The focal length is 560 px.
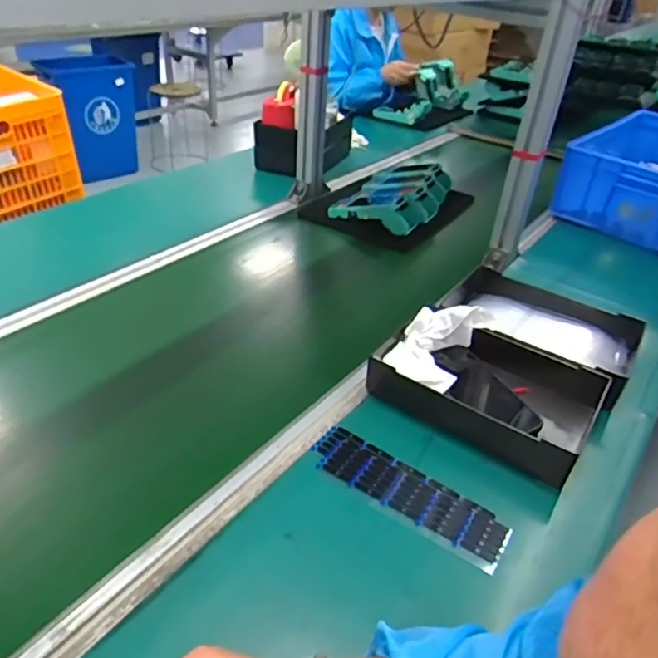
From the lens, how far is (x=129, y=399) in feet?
2.725

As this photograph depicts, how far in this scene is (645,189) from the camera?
3.669 feet

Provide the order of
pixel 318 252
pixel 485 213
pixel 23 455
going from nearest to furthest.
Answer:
pixel 23 455, pixel 318 252, pixel 485 213

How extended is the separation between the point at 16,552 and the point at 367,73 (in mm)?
1592

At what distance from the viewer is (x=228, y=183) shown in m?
1.445

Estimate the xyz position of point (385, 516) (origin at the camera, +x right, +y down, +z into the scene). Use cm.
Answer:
(5.7, 18.7, 56.3)

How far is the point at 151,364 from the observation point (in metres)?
0.833

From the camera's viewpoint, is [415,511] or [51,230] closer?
[415,511]

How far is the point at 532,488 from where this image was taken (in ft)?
2.033

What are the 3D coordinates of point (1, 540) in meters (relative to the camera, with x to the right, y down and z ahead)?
(-0.407, 0.262, 0.701)

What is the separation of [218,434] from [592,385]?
0.535 m

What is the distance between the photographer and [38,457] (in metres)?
0.759

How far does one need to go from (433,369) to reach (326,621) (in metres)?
0.320

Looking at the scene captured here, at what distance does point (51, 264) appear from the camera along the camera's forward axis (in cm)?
133.3

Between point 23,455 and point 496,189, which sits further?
point 496,189

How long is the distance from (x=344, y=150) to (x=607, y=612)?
1.666 meters

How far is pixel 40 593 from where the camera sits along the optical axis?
0.706 meters

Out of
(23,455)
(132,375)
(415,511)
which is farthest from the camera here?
(132,375)

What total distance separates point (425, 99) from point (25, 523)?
1.686 meters

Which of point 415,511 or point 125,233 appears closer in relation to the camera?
point 415,511

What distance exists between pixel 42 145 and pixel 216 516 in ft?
4.883

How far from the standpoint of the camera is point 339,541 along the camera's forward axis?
0.543 meters

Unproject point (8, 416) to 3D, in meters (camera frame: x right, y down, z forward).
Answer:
(-0.421, 0.115, 0.743)
